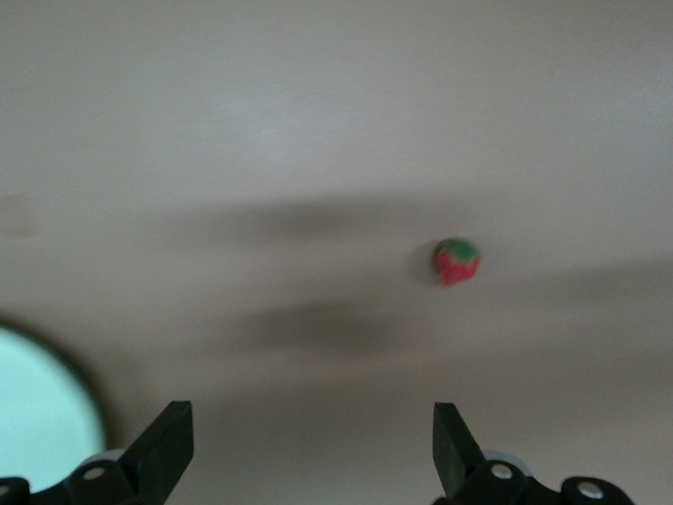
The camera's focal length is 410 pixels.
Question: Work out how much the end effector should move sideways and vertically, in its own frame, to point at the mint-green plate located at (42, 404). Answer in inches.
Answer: 8.3 left, 2.3 down

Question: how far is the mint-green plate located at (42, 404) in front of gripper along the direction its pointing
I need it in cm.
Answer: 13.2

